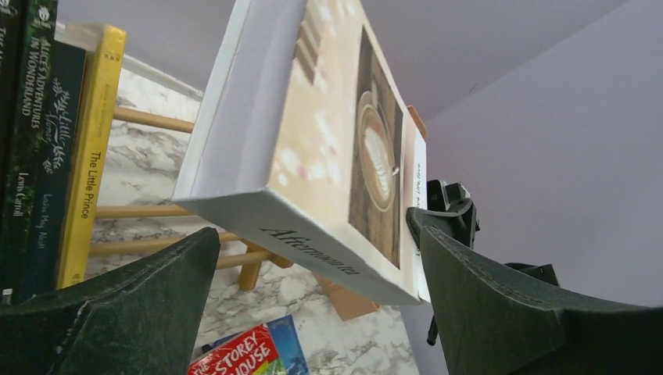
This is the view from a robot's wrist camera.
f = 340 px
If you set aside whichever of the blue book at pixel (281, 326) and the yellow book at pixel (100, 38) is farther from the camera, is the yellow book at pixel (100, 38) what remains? Yes.
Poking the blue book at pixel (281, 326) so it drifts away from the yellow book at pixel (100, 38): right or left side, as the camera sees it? Left.
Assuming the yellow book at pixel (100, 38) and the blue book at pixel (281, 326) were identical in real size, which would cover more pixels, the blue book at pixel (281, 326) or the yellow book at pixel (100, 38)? The yellow book.
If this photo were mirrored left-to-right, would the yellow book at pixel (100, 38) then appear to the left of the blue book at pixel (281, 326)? No.
